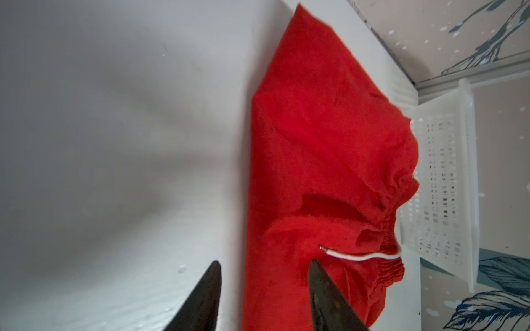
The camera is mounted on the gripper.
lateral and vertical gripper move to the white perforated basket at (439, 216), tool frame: Right by 32.3 cm / down by 14.9 cm.
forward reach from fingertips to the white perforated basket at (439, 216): 19.6 cm.
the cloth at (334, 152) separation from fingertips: 13.5 cm.
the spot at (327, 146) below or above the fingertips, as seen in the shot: Above.
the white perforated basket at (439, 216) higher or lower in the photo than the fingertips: Higher.
